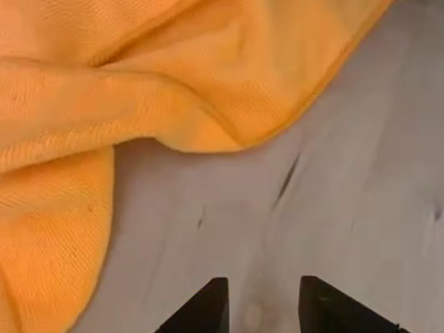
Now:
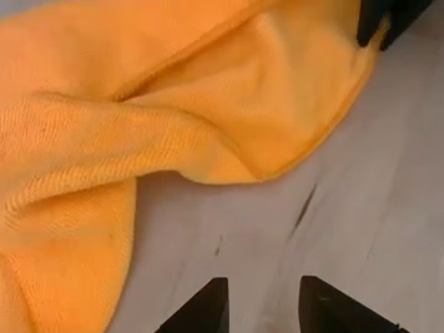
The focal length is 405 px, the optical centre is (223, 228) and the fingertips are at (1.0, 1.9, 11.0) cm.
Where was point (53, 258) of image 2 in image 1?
[29, 232]
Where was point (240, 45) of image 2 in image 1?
[220, 7]
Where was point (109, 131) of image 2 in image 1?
[83, 98]
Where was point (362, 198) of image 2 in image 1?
[346, 167]
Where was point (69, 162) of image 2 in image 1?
[41, 130]
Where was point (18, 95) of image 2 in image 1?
out of view
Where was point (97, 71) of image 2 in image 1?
[70, 36]
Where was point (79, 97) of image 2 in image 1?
[51, 63]
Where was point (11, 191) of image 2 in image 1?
out of view
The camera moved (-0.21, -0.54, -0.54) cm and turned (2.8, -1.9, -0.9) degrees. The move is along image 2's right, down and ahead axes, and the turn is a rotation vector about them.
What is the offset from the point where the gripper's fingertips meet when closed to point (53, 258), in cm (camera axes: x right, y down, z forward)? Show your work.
Match in image 1: (29, 232)
Lens distortion: small
With the camera's turn undone = (29, 232) rotated by (-2.8, 1.9, 0.9) degrees = (45, 249)
Disparity in y = 249 - 258 = -9 px, too small to triangulate
Estimated depth ≈ 20.3 cm
Right of the camera = (x - centre x) × depth / focal length = (53 - 223) × 20.3 / 405 = -8.5 cm
Down from the camera = (y - centre y) × depth / focal length = (258 - 228) × 20.3 / 405 = 1.5 cm
From the fingertips = (right, down, depth) - fingertips = (-8.5, 1.5, 20.3) - (1.0, 1.9, 11.0) = (-9.5, -0.4, 9.3) cm
Between the fingers? no
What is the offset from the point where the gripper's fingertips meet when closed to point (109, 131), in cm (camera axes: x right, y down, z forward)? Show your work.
Match in image 1: (83, 98)
Lens distortion: small, but the shift is too small to rely on once the turn is undone
Estimated depth ≈ 19.3 cm
Right of the camera = (x - centre x) × depth / focal length = (109 - 223) × 19.3 / 405 = -5.4 cm
Down from the camera = (y - centre y) × depth / focal length = (131 - 228) × 19.3 / 405 = -4.6 cm
From the fingertips = (right, down, depth) - fingertips = (-5.4, -4.6, 19.3) - (1.0, 1.9, 11.0) = (-6.4, -6.5, 8.3) cm
Between the fingers? no
